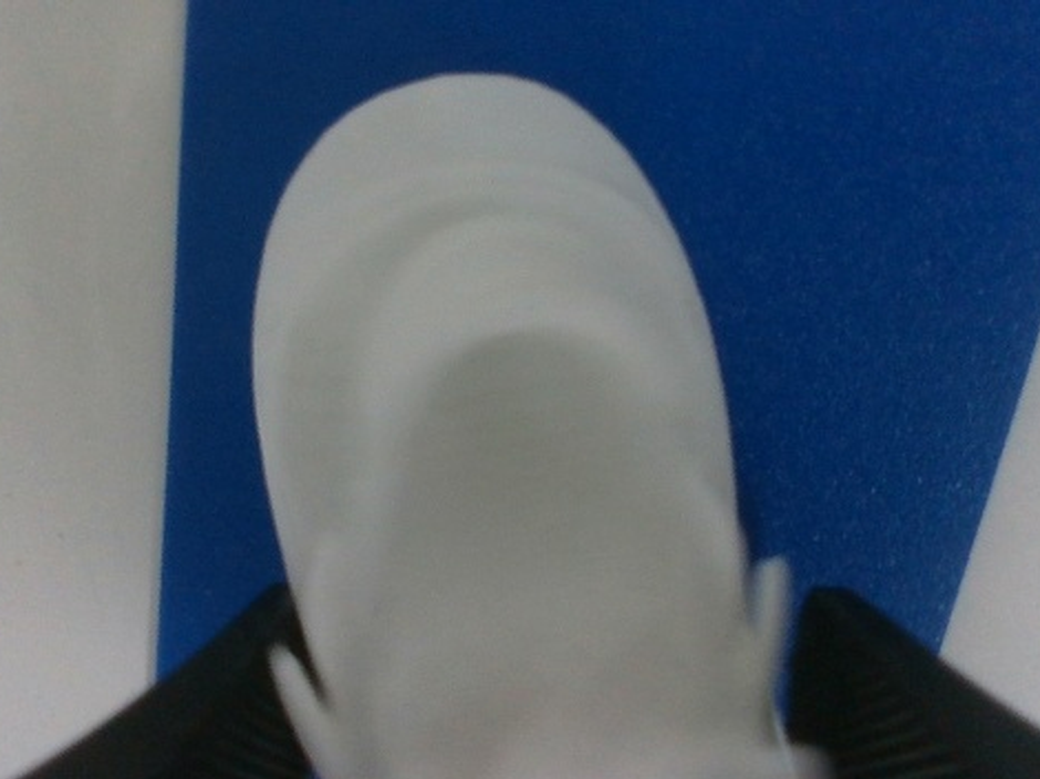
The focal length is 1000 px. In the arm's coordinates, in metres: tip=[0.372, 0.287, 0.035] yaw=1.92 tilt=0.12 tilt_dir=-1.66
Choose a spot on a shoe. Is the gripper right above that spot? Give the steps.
Shoe: at (498, 445)
Spot straight below the gripper: (555, 652)
Error right in the picture ≈ -0.008 m
Error up in the picture ≈ 0.023 m
Picture right, in the arm's axes = (cos(yaw), sin(yaw)) = (cos(1.92), sin(1.92)) = (-0.342, 0.940)
Picture up, in the arm's axes = (-sin(yaw), cos(yaw)) = (-0.940, -0.342)
Move = error right * picture right + error up * picture up = -0.008 * (-0.342, 0.940) + 0.023 * (-0.940, -0.342) = (-0.019, -0.015) m
New position = tip + move = (0.372, 0.287) + (-0.019, -0.015) = (0.353, 0.272) m
Length of the move = sqrt((-0.019)^2 + (-0.015)^2) = 0.024 m
Lined up (within 0.02 m)? 0.024 >= 0.02, so no
